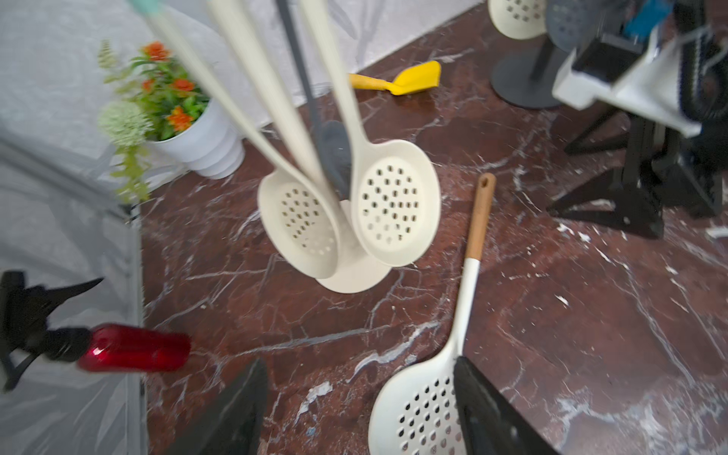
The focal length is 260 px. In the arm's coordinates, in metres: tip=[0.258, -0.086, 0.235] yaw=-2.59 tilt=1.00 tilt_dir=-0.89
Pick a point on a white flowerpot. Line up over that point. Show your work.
White flowerpot: pixel (208, 146)
Where the gripper would land: (403, 377)
Gap right in the picture ≈ -0.289 m
Gap up in the picture ≈ 0.313 m
Picture right, in the arm's axes = (cos(yaw), sin(yaw)) = (cos(-2.59), sin(-2.59)) = (-0.852, -0.524)
Picture up, in the arm's axes = (-sin(yaw), cos(yaw)) = (0.524, -0.852)
Move = gap right × picture right + gap up × picture up = -0.289 × (-0.852, -0.524) + 0.313 × (0.524, -0.852) = (0.410, -0.115) m
Goal = tip + move = (0.258, -0.086) + (0.410, -0.115) = (0.668, -0.201) m
Distance to move = √(0.410² + (-0.115)²) = 0.426 m
Lined up already (within 0.02 m)? 0.426 ≥ 0.02, so no
